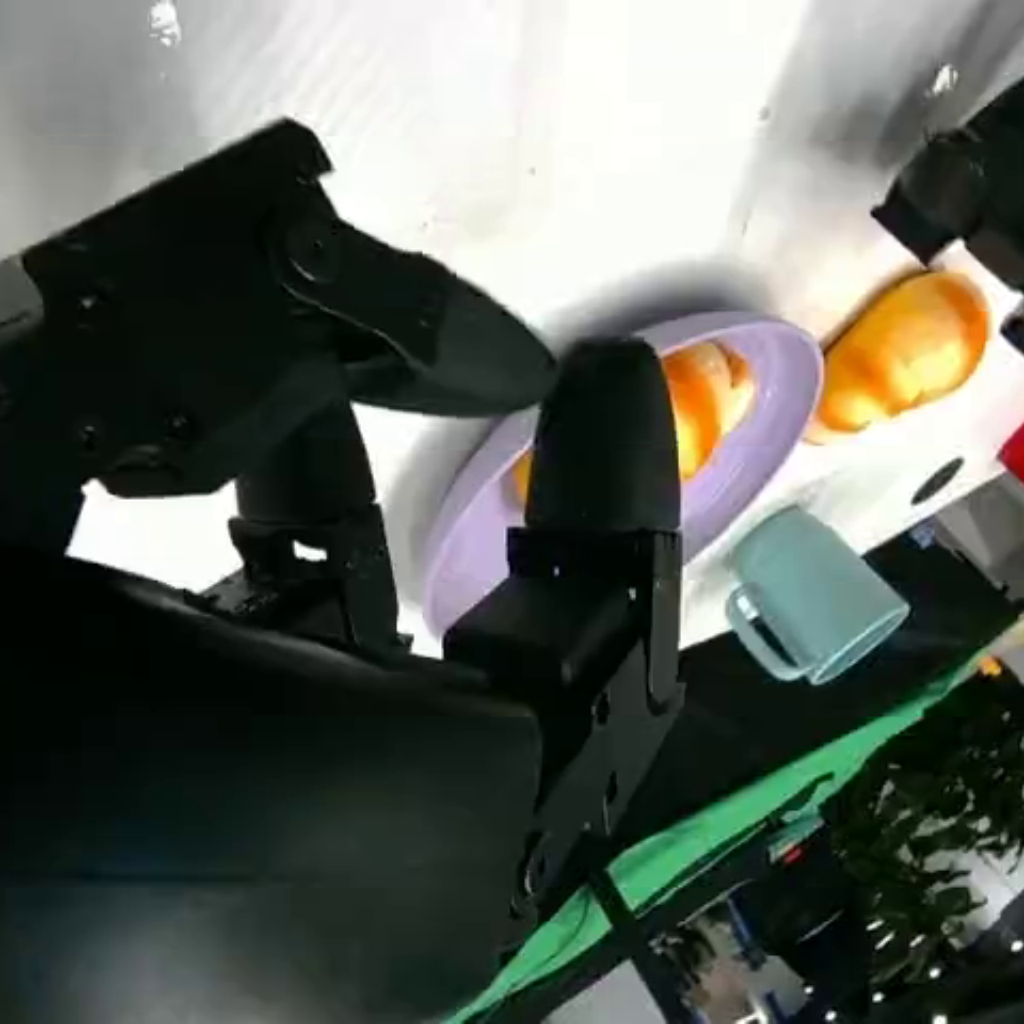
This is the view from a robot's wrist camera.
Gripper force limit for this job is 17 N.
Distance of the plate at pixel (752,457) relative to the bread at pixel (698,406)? approximately 129 mm
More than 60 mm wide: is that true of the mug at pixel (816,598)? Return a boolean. true
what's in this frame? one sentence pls A black robot gripper is in front of a light purple dish on a white table, with bread-like items and a blue-green mug nearby.
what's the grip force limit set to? 17 N
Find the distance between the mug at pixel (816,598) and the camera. approximately 510 mm
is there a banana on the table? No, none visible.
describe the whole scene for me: Black robot fingers fill the left and centre of the view, partly covering a purple dish that holds golden-brown, bread-like food. Another golden-brown piece sits on the white table beside the dish, close to a second black mechanical part at the right edge, and a blue-green mug is near the table's edge. Past the table there's a green strip, some leafy plants and a cluttered room.
